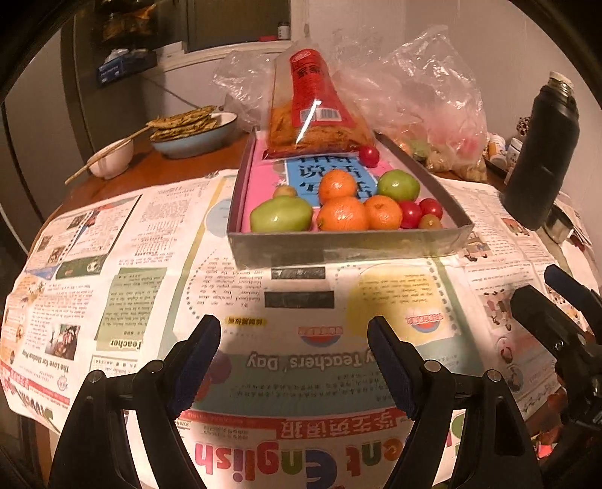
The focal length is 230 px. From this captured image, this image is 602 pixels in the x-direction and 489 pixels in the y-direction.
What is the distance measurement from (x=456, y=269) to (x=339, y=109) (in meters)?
0.28

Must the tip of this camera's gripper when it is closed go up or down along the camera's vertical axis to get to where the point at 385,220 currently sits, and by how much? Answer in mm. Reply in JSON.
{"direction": "up", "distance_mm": 66}

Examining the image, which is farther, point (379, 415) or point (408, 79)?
point (408, 79)

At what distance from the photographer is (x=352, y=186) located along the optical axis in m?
0.21

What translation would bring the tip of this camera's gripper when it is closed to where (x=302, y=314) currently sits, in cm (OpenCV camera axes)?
(0.4, 0.7, 3.4)

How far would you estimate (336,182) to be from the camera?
20.8 cm

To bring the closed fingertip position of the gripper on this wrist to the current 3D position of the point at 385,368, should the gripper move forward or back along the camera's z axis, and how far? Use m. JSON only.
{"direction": "back", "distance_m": 0.045}

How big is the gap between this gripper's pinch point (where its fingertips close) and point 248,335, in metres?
0.04

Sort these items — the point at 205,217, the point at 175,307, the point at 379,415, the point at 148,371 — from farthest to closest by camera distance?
the point at 205,217 → the point at 175,307 → the point at 379,415 → the point at 148,371

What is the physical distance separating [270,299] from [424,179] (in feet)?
0.80

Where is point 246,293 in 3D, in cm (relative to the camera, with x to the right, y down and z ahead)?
(-3.8, 2.8, 17.4)

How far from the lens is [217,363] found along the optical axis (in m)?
0.14

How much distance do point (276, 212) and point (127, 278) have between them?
0.16 m

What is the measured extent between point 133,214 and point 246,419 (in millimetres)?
280

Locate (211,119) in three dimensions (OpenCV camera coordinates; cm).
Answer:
(-18.7, -30.3, 41.9)

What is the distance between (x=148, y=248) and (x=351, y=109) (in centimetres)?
36.4

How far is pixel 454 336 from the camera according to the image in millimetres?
146

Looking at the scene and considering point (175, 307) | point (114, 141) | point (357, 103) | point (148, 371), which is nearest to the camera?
point (148, 371)

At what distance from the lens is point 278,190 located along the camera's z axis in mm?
226

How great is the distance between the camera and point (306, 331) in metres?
0.15

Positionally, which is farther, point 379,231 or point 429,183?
point 429,183

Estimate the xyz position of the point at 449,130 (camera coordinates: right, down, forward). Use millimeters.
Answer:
(256, -213, 283)

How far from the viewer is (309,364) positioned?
0.14m

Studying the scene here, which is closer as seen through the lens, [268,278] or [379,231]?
[379,231]

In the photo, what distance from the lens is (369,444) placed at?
99 millimetres

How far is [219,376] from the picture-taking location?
0.427 feet

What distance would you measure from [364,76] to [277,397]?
43.3 centimetres
